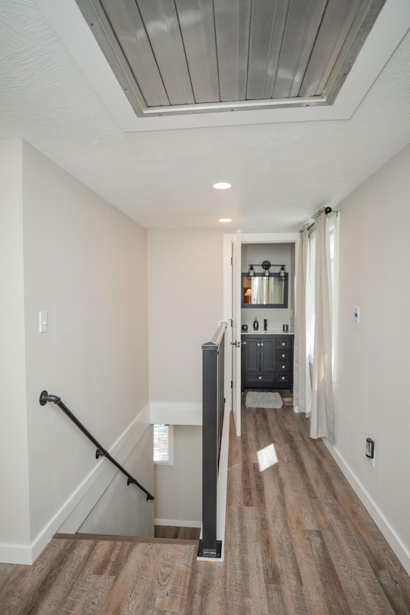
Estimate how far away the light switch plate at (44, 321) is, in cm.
212.9
